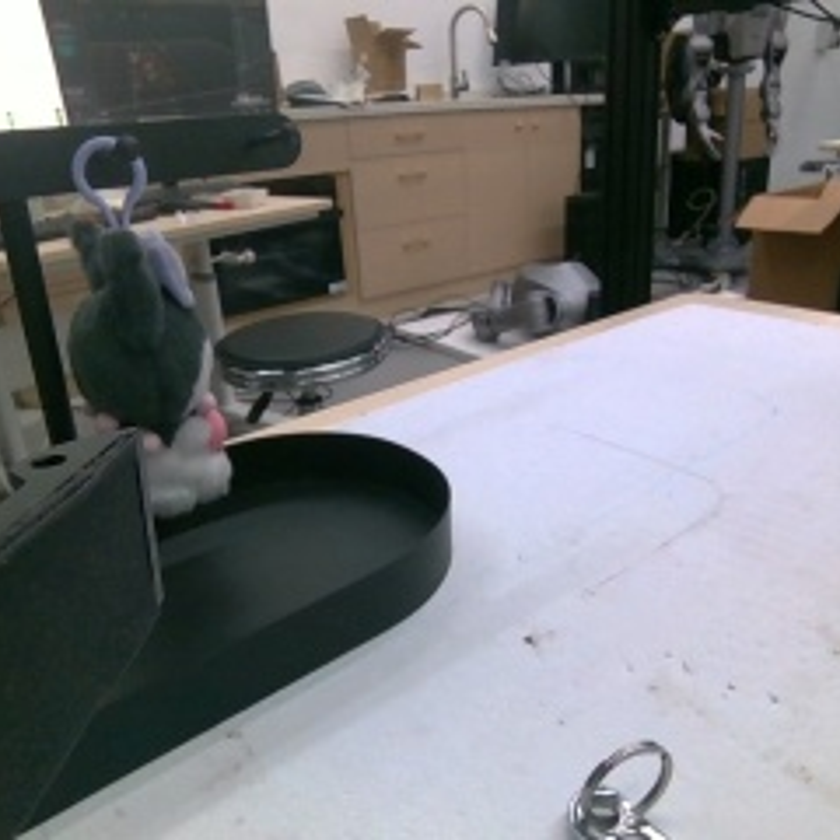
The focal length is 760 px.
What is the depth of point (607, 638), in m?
0.297
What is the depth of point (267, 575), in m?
0.347
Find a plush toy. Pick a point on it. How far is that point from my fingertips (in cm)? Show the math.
Where the fingertips would meet: at (506, 470), depth: about 11.4 cm
Plush toy: at (138, 341), depth: about 30.3 cm
Forward = object depth - fingertip depth = 30.3 - 11.4 = 18.9 cm
Right of the fingertips: about -13.1 cm
Down from the fingertips: about -3.9 cm
Distance = sqrt(forward^2 + right^2 + down^2) = sqrt(18.9^2 + (-13.1)^2 + (-3.9)^2) = 23.3 cm
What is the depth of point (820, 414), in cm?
48.4
